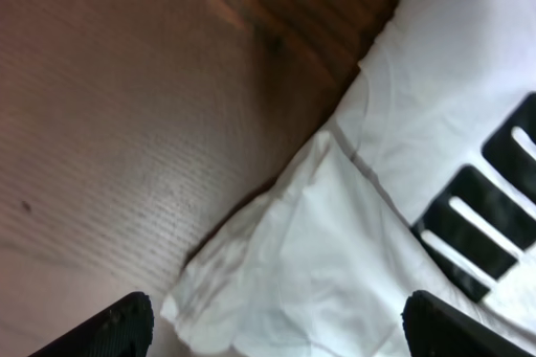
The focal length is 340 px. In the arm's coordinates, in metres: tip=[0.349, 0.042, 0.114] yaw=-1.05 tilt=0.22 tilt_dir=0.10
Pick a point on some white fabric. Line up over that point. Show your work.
White fabric: pixel (296, 284)
Spot straight below the gripper: (260, 191)
Offset right in the picture ≈ 0.024 m
Offset up in the picture ≈ -0.065 m
Picture right, in the arm's axes = (cos(yaw), sin(yaw)) = (cos(-1.05), sin(-1.05)) = (0.498, -0.867)
Picture up, in the arm's axes = (-sin(yaw), cos(yaw)) = (0.867, 0.498)
Move = offset right * picture right + offset up * picture up = 0.024 * (0.498, -0.867) + (-0.065) * (0.867, 0.498) = (-0.044, -0.053) m
Goal = tip + move = (0.349, 0.042) + (-0.044, -0.053) = (0.305, -0.011) m
Distance to move = sqrt((-0.044)^2 + (-0.053)^2) = 0.069 m
Lined up already (within 0.02 m)? 0.069 >= 0.02, so no
